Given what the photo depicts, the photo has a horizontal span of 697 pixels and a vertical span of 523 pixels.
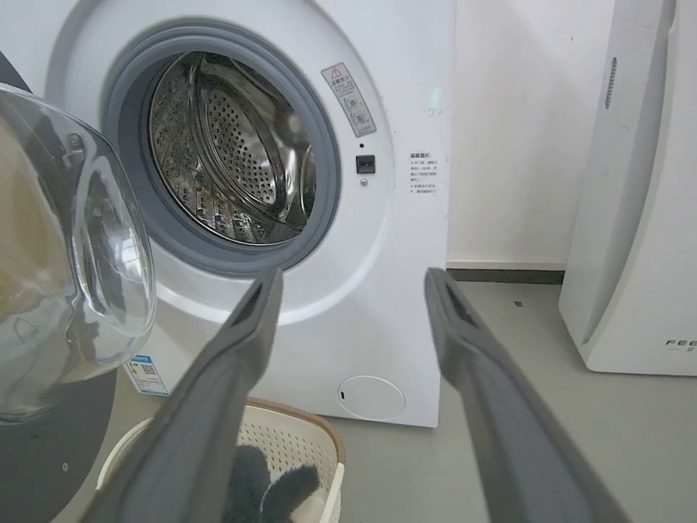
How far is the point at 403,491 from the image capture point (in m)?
0.555

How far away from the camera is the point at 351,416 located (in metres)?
0.639

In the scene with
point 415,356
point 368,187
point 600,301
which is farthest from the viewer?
point 600,301

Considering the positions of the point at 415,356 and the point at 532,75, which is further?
the point at 532,75

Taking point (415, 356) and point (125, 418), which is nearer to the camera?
point (415, 356)

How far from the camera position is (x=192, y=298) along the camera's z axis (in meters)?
0.590

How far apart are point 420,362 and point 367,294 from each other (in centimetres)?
14.1

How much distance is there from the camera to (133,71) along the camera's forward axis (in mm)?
427

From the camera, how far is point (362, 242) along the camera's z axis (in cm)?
47.8

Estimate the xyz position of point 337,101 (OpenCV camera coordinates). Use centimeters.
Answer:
(-1.2, -17.9, 39.8)

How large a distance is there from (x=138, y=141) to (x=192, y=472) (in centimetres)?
57.8

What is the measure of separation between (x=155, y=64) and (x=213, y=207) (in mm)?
422

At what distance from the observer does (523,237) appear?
93.5 centimetres

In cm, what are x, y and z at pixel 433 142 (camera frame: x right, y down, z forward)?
(9.1, -12.7, 38.2)

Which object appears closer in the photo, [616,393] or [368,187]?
[368,187]

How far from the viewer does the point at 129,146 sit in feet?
1.648

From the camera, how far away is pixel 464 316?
0.298 ft

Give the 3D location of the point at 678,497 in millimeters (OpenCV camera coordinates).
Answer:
(483, 347, 498)

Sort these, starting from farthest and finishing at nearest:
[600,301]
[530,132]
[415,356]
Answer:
[530,132] > [600,301] > [415,356]

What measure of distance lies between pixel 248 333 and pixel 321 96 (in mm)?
374

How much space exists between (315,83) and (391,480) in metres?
0.587

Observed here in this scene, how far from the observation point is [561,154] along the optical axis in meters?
0.822

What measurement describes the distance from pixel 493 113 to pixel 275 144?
505mm
